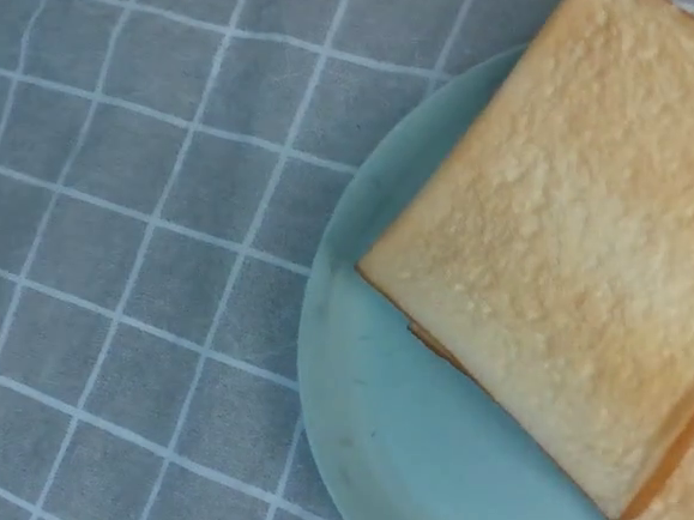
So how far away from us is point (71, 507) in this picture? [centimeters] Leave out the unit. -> 41.4
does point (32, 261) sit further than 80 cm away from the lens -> no
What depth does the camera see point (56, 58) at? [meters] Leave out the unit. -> 0.481
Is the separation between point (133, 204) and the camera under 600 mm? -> yes
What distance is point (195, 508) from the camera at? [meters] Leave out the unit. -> 0.387
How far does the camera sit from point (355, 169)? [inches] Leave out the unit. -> 15.6
